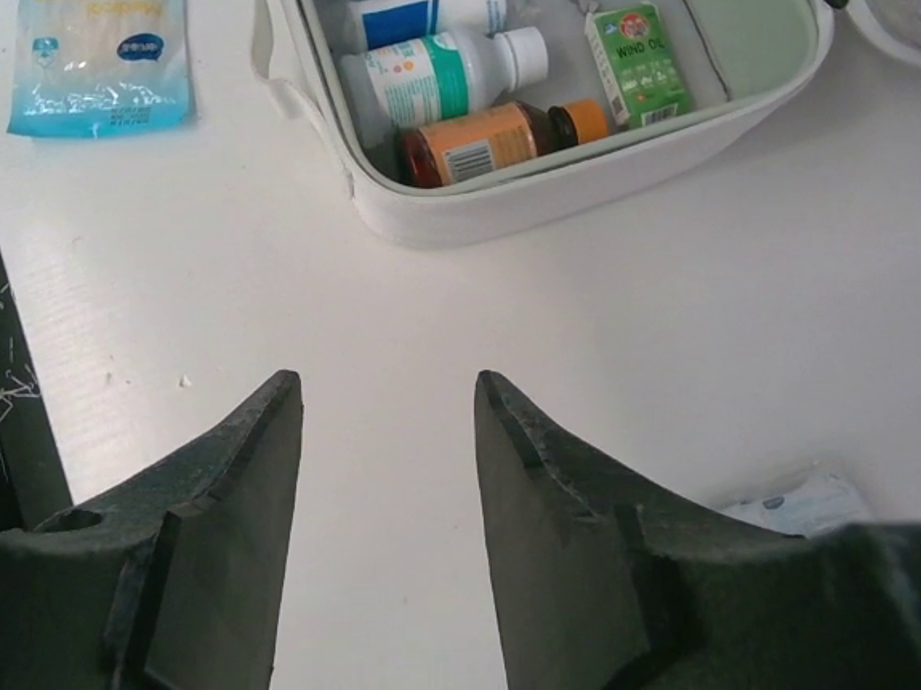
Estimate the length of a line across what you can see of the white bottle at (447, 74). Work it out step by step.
Actual size ≈ 3.9 cm
Edge pixels: (436, 35), (460, 115)
Size in the image = √((460 - 436)² + (115 - 35)²) = 84 px
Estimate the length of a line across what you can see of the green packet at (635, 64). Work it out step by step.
Actual size ≈ 3.7 cm
Edge pixels: (602, 76), (672, 53)
Size in the image = √((672 - 602)² + (76 - 53)²) = 74 px
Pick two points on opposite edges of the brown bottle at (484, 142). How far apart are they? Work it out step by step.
Actual size ≈ 10.4 cm
Edge pixels: (400, 165), (603, 110)
Size in the image = √((603 - 400)² + (165 - 110)²) = 210 px
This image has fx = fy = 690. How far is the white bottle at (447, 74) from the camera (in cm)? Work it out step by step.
Depth = focal length · actual size / size in the image = 690 · 3.9 / 84 = 32.0 cm
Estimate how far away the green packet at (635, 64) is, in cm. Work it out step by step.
Depth = focal length · actual size / size in the image = 690 · 3.7 / 74 = 34.5 cm
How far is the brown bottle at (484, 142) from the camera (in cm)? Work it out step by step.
Depth = focal length · actual size / size in the image = 690 · 10.4 / 210 = 34.2 cm
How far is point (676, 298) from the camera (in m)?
0.362
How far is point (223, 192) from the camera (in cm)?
36.6
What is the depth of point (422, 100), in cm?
32.8
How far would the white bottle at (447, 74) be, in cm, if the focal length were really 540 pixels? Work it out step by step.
Depth = focal length · actual size / size in the image = 540 · 3.9 / 84 = 25.1 cm
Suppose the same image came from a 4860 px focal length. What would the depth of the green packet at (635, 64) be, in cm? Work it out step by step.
Depth = focal length · actual size / size in the image = 4860 · 3.7 / 74 = 243.0 cm
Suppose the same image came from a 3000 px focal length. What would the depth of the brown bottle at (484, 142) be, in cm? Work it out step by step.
Depth = focal length · actual size / size in the image = 3000 · 10.4 / 210 = 148.6 cm
